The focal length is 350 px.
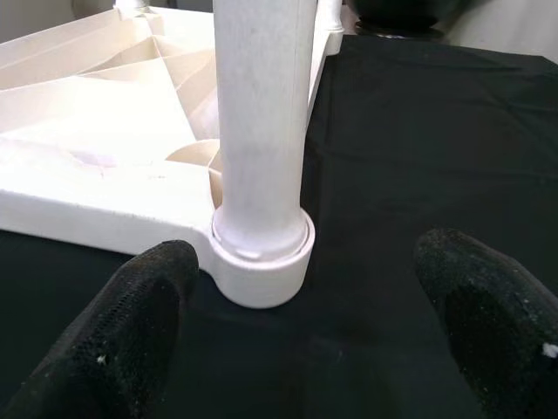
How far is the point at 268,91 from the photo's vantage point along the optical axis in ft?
0.436

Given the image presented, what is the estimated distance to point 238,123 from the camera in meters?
0.141

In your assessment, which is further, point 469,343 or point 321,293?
point 321,293

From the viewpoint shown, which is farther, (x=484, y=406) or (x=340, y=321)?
(x=340, y=321)

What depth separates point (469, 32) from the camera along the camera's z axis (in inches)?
35.19

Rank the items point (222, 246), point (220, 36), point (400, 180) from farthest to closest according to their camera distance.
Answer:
1. point (400, 180)
2. point (222, 246)
3. point (220, 36)

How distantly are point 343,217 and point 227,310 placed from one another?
12.0cm

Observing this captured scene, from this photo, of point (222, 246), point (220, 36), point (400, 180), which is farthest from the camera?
point (400, 180)

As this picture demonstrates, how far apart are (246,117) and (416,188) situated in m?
0.226

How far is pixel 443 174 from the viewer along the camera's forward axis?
0.341 m

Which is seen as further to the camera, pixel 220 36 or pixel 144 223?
pixel 144 223

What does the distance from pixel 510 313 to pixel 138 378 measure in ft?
0.228

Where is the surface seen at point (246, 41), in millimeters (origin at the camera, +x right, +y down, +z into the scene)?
(-12, -58, 123)

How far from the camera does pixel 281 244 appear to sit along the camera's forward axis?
17.5 centimetres

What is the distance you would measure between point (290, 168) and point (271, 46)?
0.169ft

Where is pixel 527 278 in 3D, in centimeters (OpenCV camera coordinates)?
(4.8, 1.4, 6.9)

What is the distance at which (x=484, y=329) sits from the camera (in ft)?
0.234

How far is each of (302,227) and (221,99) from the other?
0.075 meters

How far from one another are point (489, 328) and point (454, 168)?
0.317 metres

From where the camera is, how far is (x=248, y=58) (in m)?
0.127

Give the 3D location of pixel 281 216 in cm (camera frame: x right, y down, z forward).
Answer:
(0.1, 0.5, 16.9)

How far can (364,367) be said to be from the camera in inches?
7.12

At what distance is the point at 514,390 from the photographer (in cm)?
6.3
